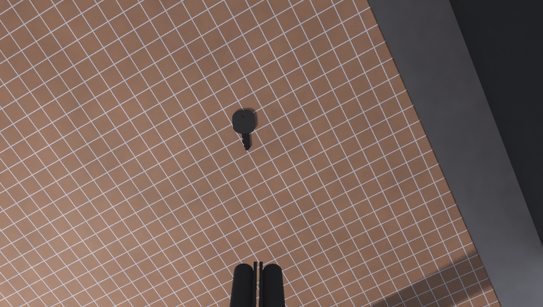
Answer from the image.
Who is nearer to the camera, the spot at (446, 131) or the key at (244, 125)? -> The key at (244, 125) is nearer.
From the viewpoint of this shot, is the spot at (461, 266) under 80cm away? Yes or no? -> Yes
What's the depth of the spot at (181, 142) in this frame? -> About 40.0cm.
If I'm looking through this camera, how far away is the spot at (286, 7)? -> I'd say 36.4cm.
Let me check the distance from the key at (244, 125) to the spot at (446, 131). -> About 81.7cm, straight-line.
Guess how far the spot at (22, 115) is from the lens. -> 39.1cm from the camera.
